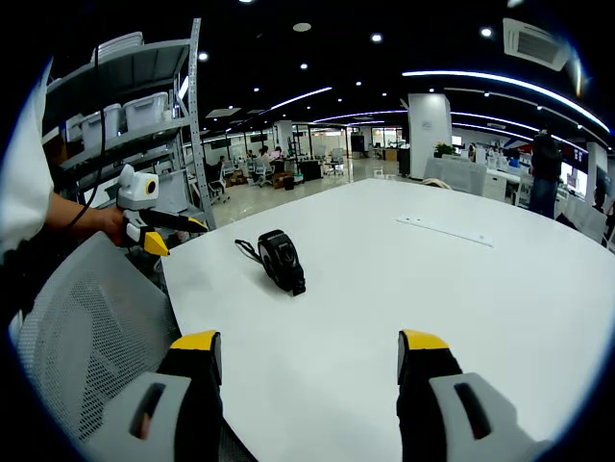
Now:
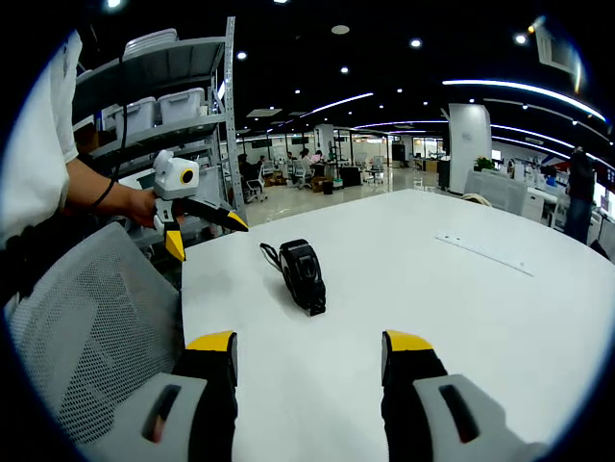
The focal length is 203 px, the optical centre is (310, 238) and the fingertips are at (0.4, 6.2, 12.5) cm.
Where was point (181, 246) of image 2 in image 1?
[163, 244]
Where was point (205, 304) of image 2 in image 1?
[192, 300]
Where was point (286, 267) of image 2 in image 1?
[266, 255]
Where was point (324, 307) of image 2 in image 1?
[304, 287]
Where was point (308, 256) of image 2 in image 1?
[286, 243]
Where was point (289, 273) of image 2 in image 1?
[270, 260]
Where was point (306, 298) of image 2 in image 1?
[286, 282]
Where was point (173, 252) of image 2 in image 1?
[155, 251]
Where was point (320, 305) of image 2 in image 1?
[301, 285]
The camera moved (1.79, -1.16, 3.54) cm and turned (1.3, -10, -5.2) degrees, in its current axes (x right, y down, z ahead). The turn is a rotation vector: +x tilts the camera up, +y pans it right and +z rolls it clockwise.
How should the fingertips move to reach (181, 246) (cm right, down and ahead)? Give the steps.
In image 1: (163, 244)
Lens distortion: too large to triangulate
Estimated depth ≈ 23.5 cm
Right of the camera ≈ -17.5 cm
Down from the camera ≈ 1.1 cm
From the fingertips = (right, down, depth) - fingertips = (-17.5, 1.1, 23.5) - (0.4, 6.2, 12.5) = (-17.9, -5.1, 11.0) cm
Between the fingers? no
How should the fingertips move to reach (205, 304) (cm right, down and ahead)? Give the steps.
In image 1: (192, 300)
Lens distortion: too large to triangulate
Estimated depth ≈ 30.2 cm
Right of the camera ≈ -18.1 cm
Down from the camera ≈ 11.3 cm
From the fingertips = (right, down, depth) - fingertips = (-18.1, 11.3, 30.2) - (0.4, 6.2, 12.5) = (-18.5, 5.1, 17.7) cm
Between the fingers? no
